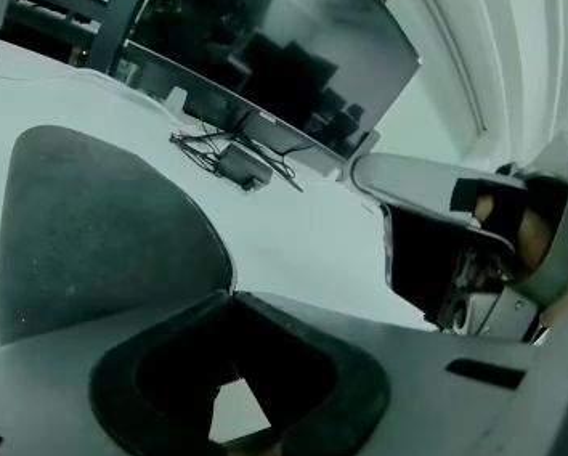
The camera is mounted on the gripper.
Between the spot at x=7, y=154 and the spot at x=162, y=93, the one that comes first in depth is the spot at x=7, y=154.
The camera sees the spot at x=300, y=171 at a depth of 73.4 centimeters.
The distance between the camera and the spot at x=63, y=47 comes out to 45.1 centimeters.
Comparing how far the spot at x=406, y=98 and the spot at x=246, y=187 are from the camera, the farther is the spot at x=406, y=98.
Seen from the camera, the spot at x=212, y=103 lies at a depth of 50.2 centimeters.
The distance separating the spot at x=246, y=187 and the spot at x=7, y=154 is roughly 32.2 centimeters.
